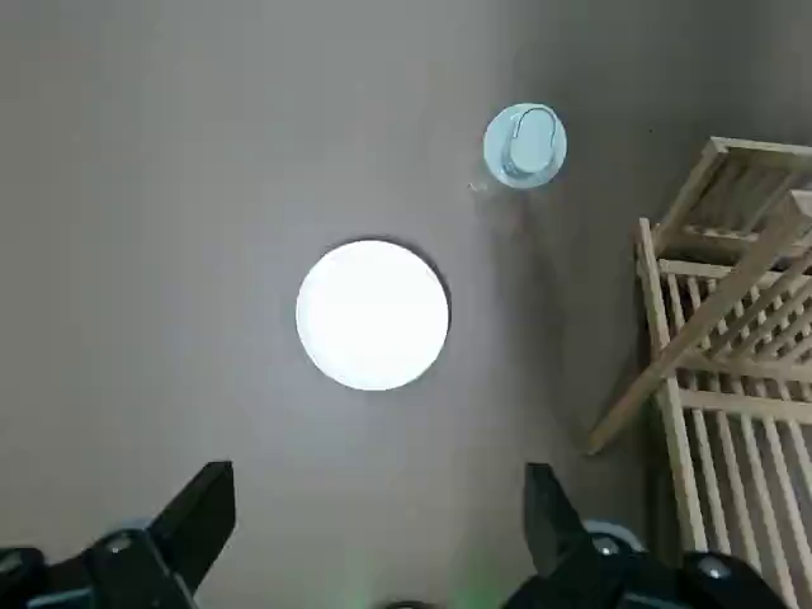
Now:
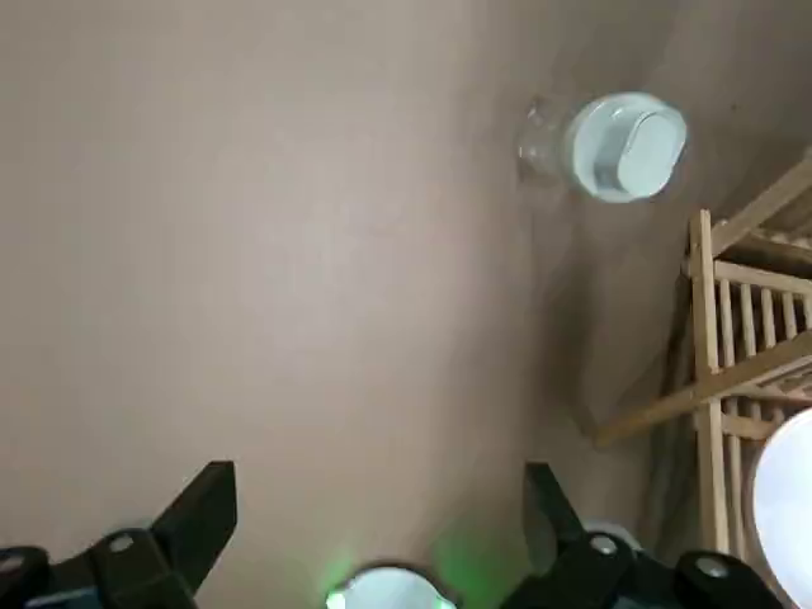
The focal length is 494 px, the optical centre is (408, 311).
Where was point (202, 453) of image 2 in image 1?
hidden
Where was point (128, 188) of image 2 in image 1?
[146, 251]
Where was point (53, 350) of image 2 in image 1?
[80, 405]
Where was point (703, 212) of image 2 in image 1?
[642, 220]
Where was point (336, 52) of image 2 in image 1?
[312, 123]
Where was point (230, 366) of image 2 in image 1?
[237, 405]
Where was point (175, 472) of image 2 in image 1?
hidden
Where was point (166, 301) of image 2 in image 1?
[179, 348]
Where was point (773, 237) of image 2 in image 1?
[705, 232]
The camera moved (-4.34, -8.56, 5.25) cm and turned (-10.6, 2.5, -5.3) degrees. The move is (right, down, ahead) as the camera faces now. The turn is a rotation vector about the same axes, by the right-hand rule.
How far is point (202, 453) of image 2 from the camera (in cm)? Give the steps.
Same point in image 1: hidden, so can't triangulate
Depth ≈ 65.0 cm
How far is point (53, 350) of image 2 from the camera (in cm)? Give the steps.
Same point in image 1: (80, 405)
Lens distortion: small
Without the rotation = (80, 405) rotated by (10.6, -2.5, 5.3) degrees = (49, 282)
Disparity in y = 282 - 350 = -68 px
Pixels from centre = 282 - 311 = -29 px
Depth = (focal length * move down - pixels from centre * move ahead) / disparity = (494 * (-8.56) - (-29) * 5.25) / (-68) = (-4228.64 - (-152.25)) / (-68) = -4076.39 / (-68) = 59.9 cm
